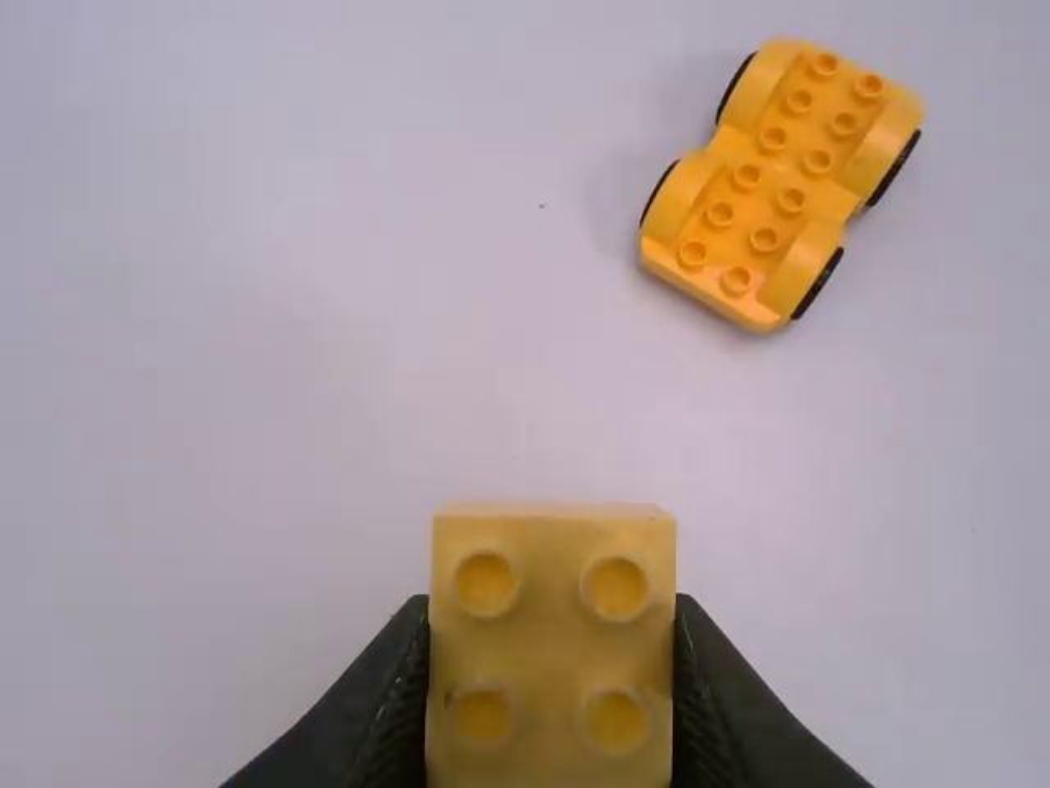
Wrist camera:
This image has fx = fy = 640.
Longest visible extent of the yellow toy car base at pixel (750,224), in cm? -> Approx. 9.0 centimeters.
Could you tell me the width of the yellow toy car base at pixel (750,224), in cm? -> Approx. 5.0 centimeters.
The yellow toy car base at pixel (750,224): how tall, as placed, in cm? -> Approx. 3.1 centimeters.
